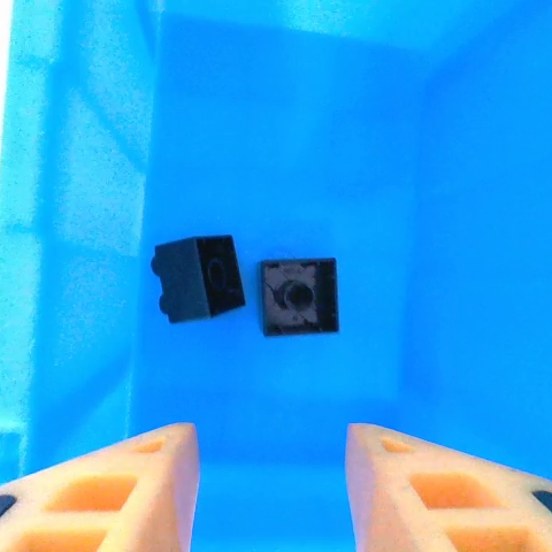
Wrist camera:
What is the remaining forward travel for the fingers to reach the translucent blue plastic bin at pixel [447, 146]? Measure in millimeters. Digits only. 132
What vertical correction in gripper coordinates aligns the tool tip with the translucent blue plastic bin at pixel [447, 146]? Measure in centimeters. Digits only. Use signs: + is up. 3.8
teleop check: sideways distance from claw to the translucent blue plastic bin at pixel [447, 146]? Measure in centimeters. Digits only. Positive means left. -7.7
